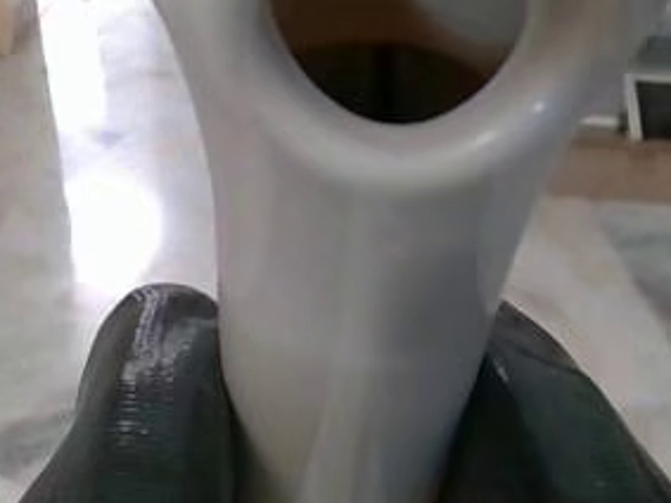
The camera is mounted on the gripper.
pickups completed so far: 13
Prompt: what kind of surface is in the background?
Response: a shiny, pale marbled floor

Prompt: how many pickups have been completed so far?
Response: 13 pickups have been completed so far.

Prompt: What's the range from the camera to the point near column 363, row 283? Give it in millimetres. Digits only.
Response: 64

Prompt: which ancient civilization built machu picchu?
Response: machu picchu was built by the inca.

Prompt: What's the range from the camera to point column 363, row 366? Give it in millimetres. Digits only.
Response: 70

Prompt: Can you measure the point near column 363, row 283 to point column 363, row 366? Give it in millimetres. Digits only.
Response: 8

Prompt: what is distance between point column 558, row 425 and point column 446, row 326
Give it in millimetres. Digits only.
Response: 12

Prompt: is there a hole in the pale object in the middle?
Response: yes, near the top

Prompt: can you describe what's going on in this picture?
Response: a smooth, pale grey piece with a rounded opening near the top fills the middle of the view, held between two dark gripper fingers. behind it is a shiny, light-coloured floor with a bright reflection on the left. the background is blurry, with a few things partly visible at the upper right.

